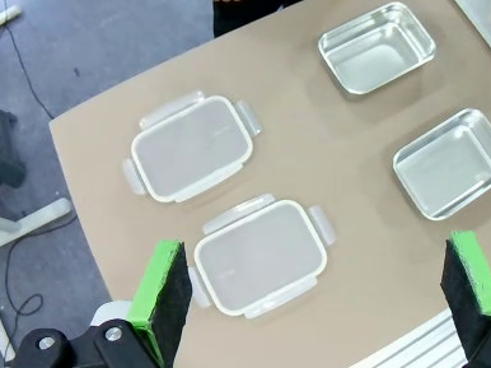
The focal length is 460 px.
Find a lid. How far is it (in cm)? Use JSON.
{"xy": [267, 252], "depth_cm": 69.1}
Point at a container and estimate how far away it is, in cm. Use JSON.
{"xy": [453, 163], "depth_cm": 75.6}
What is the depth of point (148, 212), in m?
0.701
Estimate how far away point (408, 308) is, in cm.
67.1
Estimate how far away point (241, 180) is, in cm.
73.0
